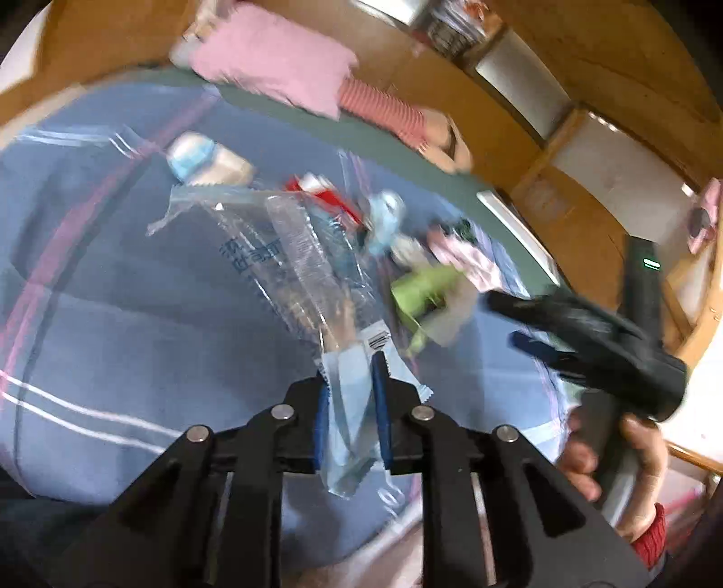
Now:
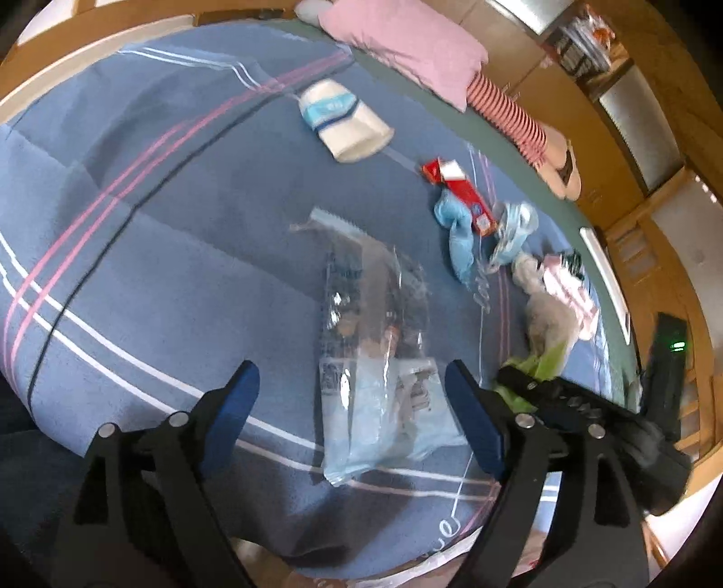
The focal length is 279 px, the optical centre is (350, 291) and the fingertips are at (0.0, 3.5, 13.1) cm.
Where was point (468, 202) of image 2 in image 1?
[330, 208]
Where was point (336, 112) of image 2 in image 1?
[198, 161]
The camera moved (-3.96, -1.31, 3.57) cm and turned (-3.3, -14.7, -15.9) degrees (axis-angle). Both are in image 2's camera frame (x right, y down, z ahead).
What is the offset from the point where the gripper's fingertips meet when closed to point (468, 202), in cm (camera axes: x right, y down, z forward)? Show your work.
Same point in image 1: (330, 208)
Lens distortion: too large to triangulate
Depth by eye ≈ 27.1 cm
Right of the camera ≈ 12.7 cm
Down from the camera ≈ -9.5 cm
From the fingertips = (right, down, depth) - fingertips = (12.7, -9.5, 27.1) - (0.0, 3.5, 13.1) = (12.7, -13.0, 14.0) cm
Between the fingers? no
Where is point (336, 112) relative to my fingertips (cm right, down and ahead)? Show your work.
Same point in image 1: (198, 161)
Lens distortion: too large to triangulate
Depth by eye ≈ 23.3 cm
Right of the camera ≈ -1.4 cm
Down from the camera ≈ -17.6 cm
From the fingertips = (right, down, depth) - fingertips = (-1.4, -17.6, 23.3) - (0.0, 3.5, 13.1) = (-1.4, -21.1, 10.2) cm
Between the fingers? no
